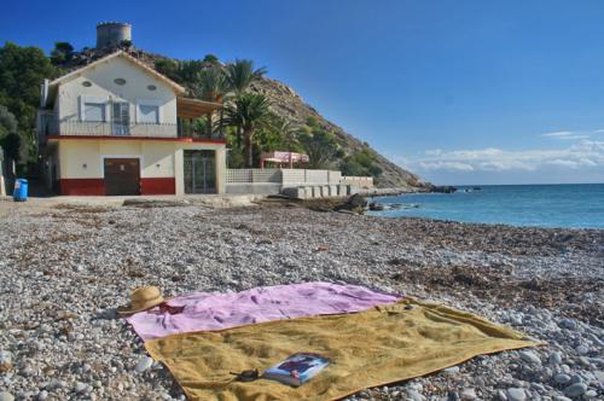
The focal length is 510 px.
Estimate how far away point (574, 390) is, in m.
4.270
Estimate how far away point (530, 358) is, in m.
4.914
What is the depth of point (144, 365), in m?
4.781
